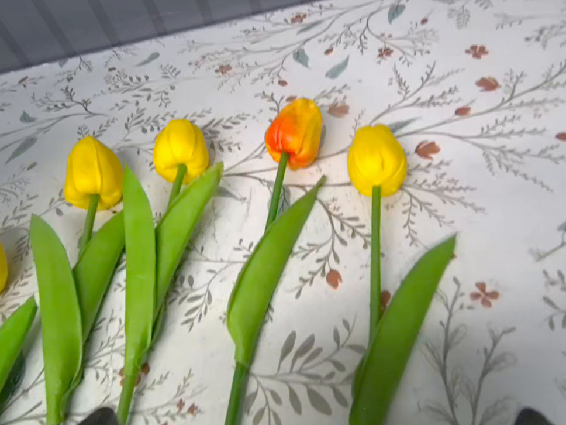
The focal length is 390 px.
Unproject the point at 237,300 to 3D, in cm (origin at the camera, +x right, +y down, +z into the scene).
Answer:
(-2.1, 3.9, 19.3)

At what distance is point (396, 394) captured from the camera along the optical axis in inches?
6.42

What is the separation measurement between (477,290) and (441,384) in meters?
0.04

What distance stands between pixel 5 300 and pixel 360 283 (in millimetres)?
209

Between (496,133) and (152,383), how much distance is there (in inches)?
8.97

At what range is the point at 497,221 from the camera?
7.64 inches

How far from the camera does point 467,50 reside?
27.9 cm

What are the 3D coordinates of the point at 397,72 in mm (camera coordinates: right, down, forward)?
(86, -97, 284)

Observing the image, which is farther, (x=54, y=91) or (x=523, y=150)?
(x=54, y=91)

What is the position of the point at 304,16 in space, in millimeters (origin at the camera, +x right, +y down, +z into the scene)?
(22, -170, 364)

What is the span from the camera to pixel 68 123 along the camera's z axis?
0.35 metres

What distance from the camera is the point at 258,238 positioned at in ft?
0.75

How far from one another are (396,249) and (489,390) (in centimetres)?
7.2

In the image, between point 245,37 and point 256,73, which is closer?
point 256,73

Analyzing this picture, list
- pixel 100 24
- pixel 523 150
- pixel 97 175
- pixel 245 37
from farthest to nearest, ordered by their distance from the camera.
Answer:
pixel 100 24, pixel 245 37, pixel 97 175, pixel 523 150

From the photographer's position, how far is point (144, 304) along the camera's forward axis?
203mm

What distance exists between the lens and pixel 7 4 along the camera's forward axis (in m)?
0.43

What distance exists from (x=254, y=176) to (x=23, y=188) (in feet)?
0.58

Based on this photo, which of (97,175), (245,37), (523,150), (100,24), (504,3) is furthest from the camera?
(100,24)

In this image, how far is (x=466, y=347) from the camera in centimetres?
16.6

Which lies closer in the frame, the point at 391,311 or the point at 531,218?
the point at 391,311

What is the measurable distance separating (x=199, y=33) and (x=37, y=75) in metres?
0.17

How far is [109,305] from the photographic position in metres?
0.23
